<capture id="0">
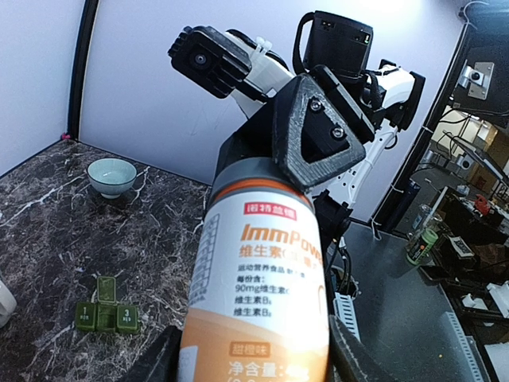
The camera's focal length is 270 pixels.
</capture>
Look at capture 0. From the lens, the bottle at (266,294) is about 7.5 cm away.
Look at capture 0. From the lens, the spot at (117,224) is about 49.4 cm away.
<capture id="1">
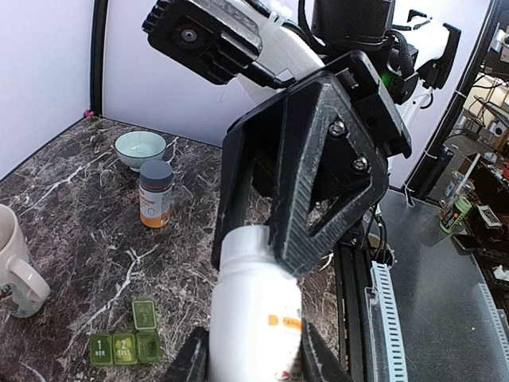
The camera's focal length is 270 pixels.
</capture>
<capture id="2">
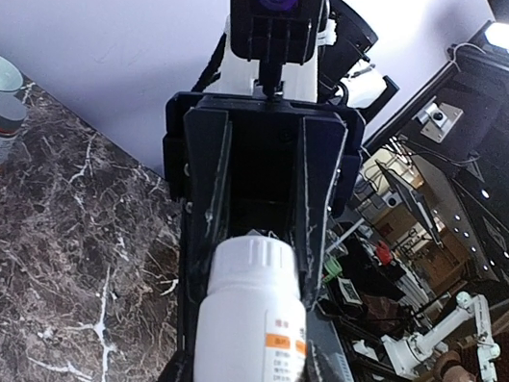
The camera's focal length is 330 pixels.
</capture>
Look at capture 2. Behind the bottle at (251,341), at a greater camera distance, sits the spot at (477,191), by 472.4 cm.
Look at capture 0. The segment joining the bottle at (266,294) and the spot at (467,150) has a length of 91.8 cm.
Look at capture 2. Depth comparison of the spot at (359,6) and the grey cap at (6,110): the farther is the spot at (359,6).
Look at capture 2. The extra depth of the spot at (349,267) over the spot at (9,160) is 311.8 cm.
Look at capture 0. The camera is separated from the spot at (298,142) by 12.3 cm.
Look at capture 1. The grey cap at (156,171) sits 39.7 cm from the camera.
